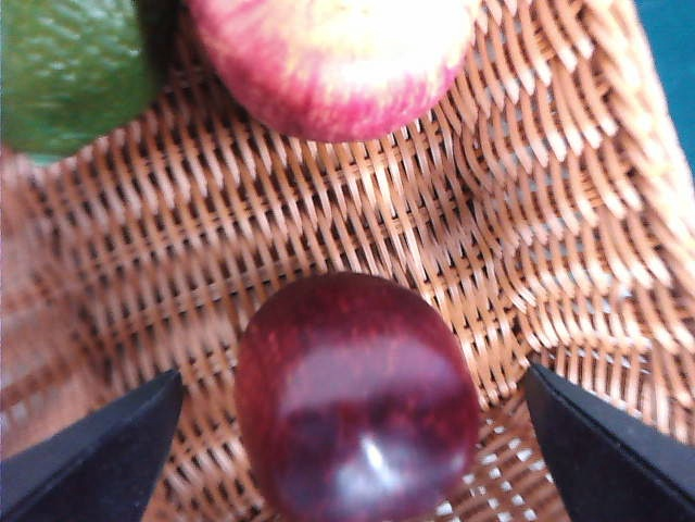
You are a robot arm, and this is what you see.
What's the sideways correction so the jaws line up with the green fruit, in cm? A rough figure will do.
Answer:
left by 7 centimetres
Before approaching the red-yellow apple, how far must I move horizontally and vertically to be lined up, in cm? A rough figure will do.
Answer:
left by 0 centimetres / up by 7 centimetres
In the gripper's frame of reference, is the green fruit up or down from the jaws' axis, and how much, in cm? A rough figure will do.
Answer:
up by 7 centimetres
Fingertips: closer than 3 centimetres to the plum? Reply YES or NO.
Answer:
YES
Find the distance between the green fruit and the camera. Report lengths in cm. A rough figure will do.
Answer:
around 11 centimetres
